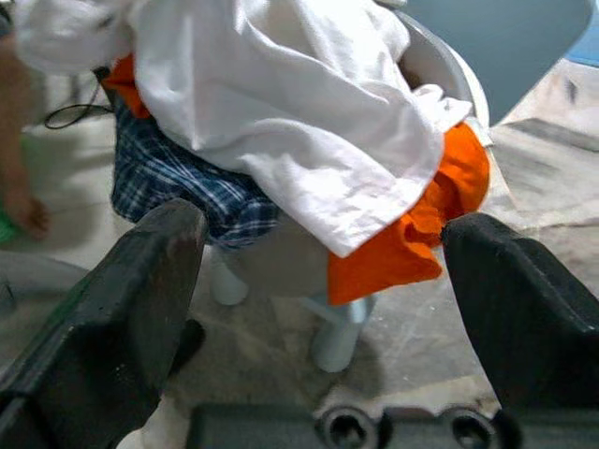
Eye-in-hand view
1. Tell me the distance from the viewpoint to the surface at (85,24). (Unit: m)
The camera is 0.259 meters from the surface at (85,24).
2. I'd like to know the distance between the surface at (328,382) and the surface at (311,88). (Unit: m)
I get 0.653 meters.
3. In this picture, how far from the camera is the surface at (262,79) in m?
Close to 0.268 meters.
4. From where this photo was taken, how far away is the surface at (311,88) in m?
Around 0.258 meters.
5. In this photo, does the surface at (328,382) lie less than 1 meter from the point the shot was taken from?
yes
6. What's the range from the camera to the surface at (578,129) in m?
The camera is 1.176 meters from the surface at (578,129).
7. Of the surface at (491,237) and the surface at (184,180), which sits deeper in the scene?
It would be the surface at (184,180).
